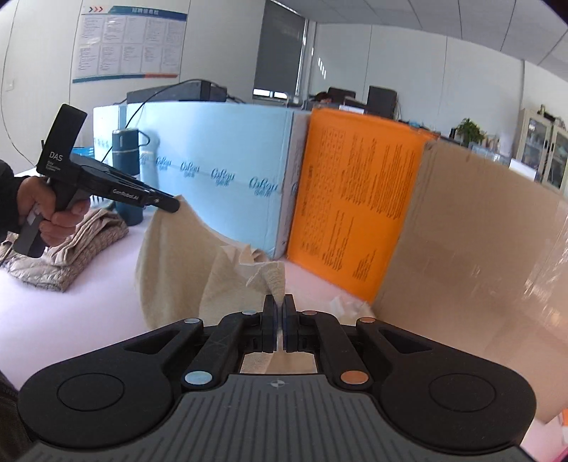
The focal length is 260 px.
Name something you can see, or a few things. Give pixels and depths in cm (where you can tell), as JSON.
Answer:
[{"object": "folded quilted garment", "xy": [64, 256], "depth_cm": 35.3}, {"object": "dark teal bottle", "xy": [126, 171]}, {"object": "pink table", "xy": [71, 320], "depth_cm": 29.1}]

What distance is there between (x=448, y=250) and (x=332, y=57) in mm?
4266

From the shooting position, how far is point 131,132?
47.1 cm

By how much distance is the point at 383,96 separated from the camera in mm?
3041

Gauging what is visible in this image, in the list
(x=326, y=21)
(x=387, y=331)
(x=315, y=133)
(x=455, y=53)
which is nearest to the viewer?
(x=387, y=331)

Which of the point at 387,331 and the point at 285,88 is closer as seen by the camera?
the point at 387,331

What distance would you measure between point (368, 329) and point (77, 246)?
20.02 inches

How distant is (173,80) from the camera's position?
2.265 meters

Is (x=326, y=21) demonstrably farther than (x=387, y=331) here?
Yes

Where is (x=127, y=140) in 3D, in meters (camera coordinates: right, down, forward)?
(-0.316, -0.206, 0.473)

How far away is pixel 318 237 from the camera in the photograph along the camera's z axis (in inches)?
17.69

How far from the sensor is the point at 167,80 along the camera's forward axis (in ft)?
7.289

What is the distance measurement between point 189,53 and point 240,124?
2.655m

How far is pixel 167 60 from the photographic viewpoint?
209.3 cm

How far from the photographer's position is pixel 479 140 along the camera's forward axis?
2.328 meters

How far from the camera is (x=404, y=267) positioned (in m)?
0.321

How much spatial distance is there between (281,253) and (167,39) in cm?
272.1

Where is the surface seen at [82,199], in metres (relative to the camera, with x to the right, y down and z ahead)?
(-0.222, -0.044, 0.242)
